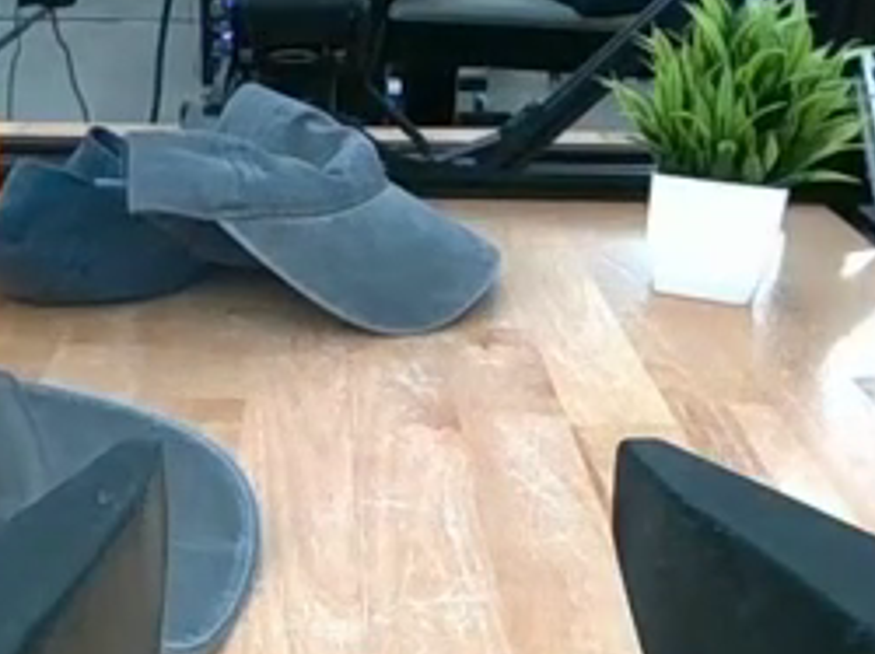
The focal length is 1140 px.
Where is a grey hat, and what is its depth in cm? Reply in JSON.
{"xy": [274, 176], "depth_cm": 55.4}
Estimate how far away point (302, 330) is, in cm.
57.4
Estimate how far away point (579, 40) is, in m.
1.068
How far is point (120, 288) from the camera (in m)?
0.594
